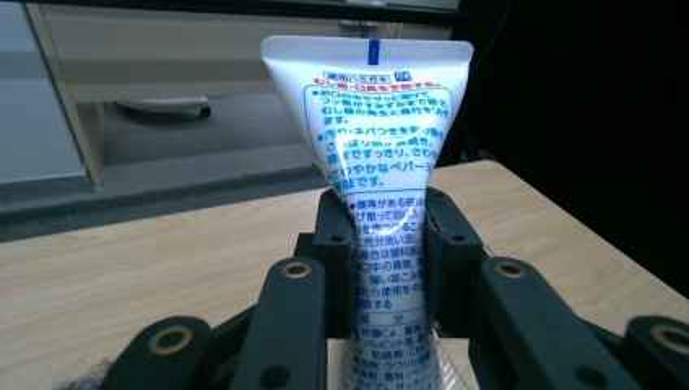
the depth at the spot at x=238, y=327? (Unit: cm) Answer in JSON.
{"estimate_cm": 6.8}

Is it the spot at x=489, y=117 or the spot at x=145, y=125 that's farther from the camera? Answer in JSON.
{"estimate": "spot at x=145, y=125"}

From this vantage point, how far off is the spot at x=20, y=363? (Unit: cm) Answer in JSON.
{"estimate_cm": 25.7}

Could you check which is nearer to the camera, the spot at x=59, y=312 or the spot at x=371, y=368? Answer in JSON.
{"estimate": "spot at x=371, y=368"}

Looking at this photo, what's the depth of the spot at x=257, y=117? (Unit: cm) Answer in JSON.
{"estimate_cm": 181.8}

Estimate how far the spot at x=371, y=368 lies from the spot at x=489, y=117 in the physical scene. (Unit: cm) Answer in JSON.
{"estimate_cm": 135.1}

